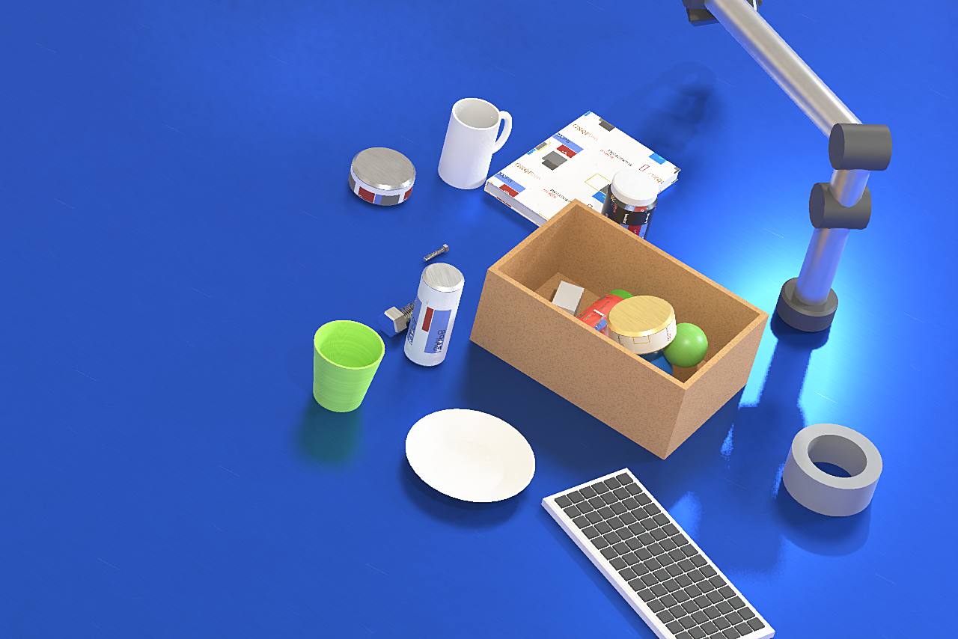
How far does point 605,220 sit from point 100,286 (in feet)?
2.12

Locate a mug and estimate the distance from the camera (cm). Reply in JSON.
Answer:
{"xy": [471, 142], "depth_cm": 506.3}

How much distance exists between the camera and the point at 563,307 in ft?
16.12

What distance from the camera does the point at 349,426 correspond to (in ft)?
15.53

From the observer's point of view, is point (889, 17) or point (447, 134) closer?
point (447, 134)

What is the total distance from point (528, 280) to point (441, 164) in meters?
0.26

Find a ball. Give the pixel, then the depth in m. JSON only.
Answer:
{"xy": [686, 346], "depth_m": 4.809}

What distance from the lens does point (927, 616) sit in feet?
15.36

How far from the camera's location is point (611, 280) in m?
4.97

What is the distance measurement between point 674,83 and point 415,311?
0.75 m

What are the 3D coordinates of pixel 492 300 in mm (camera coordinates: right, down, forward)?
(16, -24, 4839)

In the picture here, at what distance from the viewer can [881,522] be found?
4.79 meters

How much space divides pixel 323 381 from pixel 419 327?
157mm

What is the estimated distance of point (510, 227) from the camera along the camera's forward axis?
16.654 feet

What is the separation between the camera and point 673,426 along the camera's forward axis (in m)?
4.76

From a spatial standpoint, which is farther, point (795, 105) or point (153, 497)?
point (795, 105)

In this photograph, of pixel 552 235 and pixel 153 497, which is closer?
pixel 153 497

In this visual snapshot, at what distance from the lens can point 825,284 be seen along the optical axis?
5000 millimetres

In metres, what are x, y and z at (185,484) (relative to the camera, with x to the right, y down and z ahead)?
(-0.350, 0.196, 4.604)
